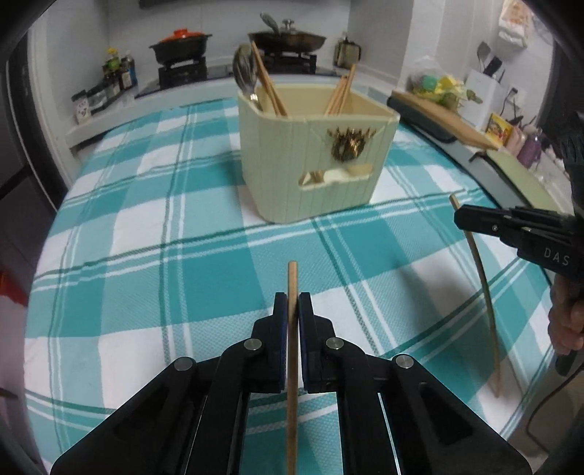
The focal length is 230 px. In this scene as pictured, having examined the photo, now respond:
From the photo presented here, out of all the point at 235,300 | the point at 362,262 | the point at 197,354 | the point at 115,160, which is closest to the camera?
the point at 197,354

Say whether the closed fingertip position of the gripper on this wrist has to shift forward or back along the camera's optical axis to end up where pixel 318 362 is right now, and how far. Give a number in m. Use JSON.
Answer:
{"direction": "back", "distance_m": 0.066}

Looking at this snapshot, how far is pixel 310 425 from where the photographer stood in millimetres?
130

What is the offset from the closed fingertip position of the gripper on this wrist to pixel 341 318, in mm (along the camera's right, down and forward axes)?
(46, 33, 58)

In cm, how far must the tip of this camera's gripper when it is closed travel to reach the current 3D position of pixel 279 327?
5.3

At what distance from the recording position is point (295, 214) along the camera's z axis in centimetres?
24.7

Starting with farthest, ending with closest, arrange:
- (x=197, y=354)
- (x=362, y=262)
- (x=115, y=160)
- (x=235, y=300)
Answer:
(x=115, y=160)
(x=362, y=262)
(x=235, y=300)
(x=197, y=354)

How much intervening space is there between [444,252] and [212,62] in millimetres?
1203

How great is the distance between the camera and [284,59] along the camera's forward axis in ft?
2.238

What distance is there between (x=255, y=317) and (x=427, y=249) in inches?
8.67

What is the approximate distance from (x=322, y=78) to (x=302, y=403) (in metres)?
0.825

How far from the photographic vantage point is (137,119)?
1.533 feet

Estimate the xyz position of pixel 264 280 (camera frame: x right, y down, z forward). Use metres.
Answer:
(-0.024, 0.036, 0.209)

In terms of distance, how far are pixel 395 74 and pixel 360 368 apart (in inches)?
42.51

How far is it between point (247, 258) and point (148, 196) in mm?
187

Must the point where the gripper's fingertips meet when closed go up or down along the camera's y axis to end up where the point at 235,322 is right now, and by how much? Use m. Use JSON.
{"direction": "down", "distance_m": 0.034}

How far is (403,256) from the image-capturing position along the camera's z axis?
23.8cm

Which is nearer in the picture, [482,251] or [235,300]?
[235,300]

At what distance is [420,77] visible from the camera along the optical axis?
2.056 ft

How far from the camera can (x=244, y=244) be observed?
23.4 cm

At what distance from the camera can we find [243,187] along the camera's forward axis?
0.290 meters

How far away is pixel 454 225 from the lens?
279 millimetres

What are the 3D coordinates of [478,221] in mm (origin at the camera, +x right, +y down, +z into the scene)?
(147, -16, 131)

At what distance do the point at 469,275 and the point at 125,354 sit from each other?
397 millimetres

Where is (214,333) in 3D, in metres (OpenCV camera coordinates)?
(-0.064, 0.077, 0.173)

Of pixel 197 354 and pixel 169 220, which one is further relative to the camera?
pixel 169 220

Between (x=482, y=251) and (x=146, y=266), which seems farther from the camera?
(x=482, y=251)
